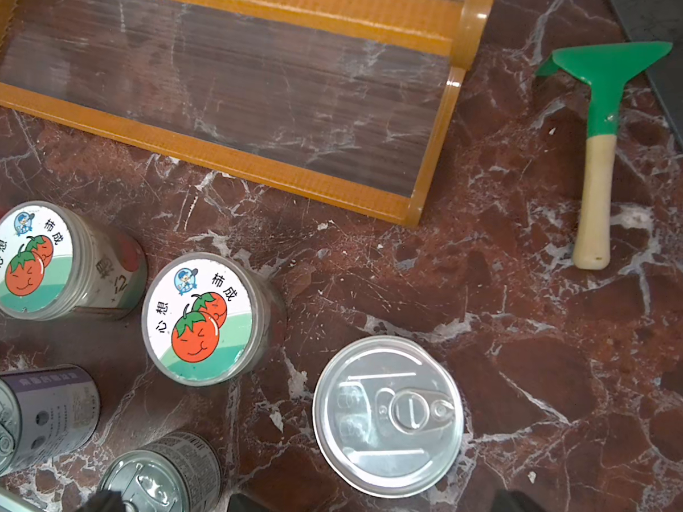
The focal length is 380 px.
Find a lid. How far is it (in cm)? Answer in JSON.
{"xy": [389, 406], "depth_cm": 19.9}
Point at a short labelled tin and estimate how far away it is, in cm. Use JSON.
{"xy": [17, 418], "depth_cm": 28.1}
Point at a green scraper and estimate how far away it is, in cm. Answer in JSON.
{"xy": [601, 64], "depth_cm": 26.9}
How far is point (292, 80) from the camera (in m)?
0.354
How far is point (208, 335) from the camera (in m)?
0.255
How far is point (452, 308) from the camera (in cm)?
31.0
